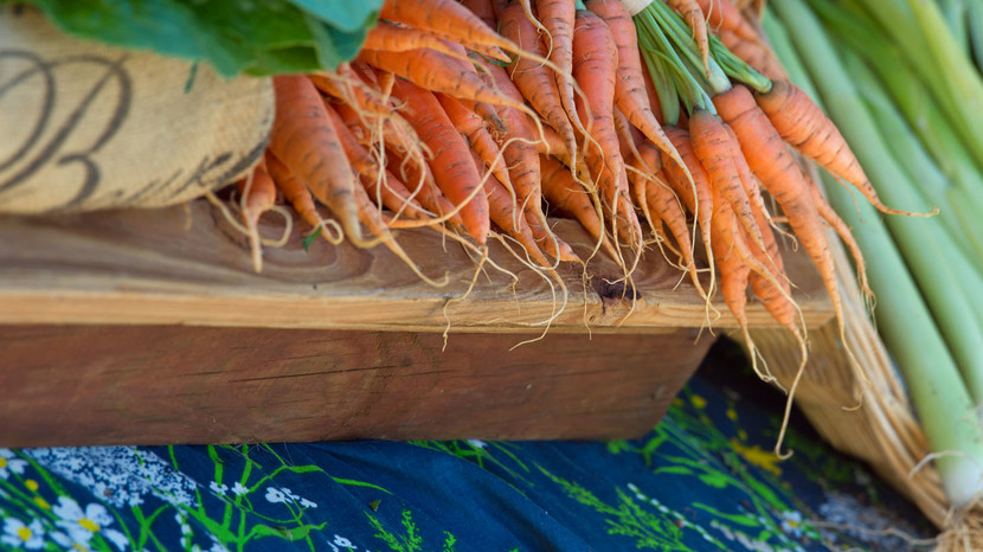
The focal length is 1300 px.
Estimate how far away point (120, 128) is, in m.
0.414
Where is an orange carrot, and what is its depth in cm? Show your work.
Pixel: (779, 178)
Endpoints: (731, 88), (841, 312)
Apparent size = sqrt((841 - 731)^2 + (312 - 88)^2) = 250 px
True size ≈ 11.5 cm
Depth = focal length * true size / apparent size = 1300 * 11.5 / 250 = 59.8 cm
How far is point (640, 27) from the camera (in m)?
0.595
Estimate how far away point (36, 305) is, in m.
0.413
